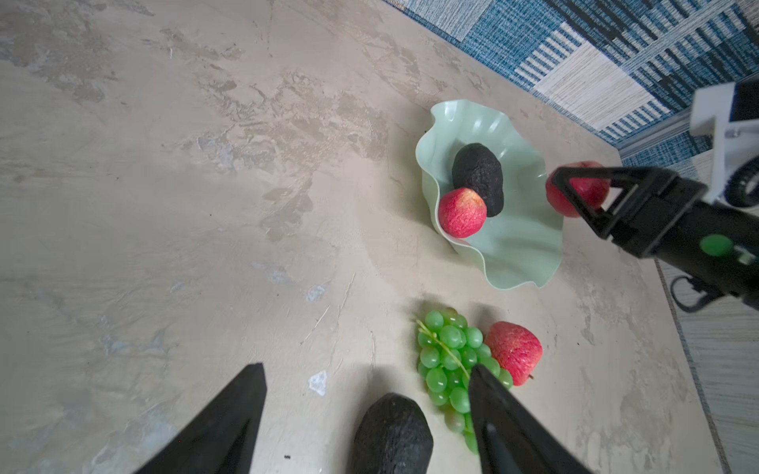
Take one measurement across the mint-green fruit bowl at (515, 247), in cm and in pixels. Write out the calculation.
Physical span ≈ 22.1 cm
Edge pixels: (458, 99), (518, 286)
Span in pixels = √((518 − 458)² + (286 − 99)²) = 196 px
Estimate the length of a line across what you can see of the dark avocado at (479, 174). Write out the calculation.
Physical span ≈ 7.8 cm
Edge pixels: (456, 154), (503, 196)
Span in pixels = √((503 − 456)² + (196 − 154)²) = 63 px
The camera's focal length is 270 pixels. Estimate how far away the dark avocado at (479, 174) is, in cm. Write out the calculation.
Distance from the camera = focal length × physical span ÷ span in pixels = 270 × 7.8 ÷ 63 = 33.4 cm
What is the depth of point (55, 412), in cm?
15.9
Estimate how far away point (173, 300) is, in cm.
20.0
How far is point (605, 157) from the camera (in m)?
0.643
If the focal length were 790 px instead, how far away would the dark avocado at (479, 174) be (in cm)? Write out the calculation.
Distance from the camera = focal length × physical span ÷ span in pixels = 790 × 7.8 ÷ 63 = 97.8 cm
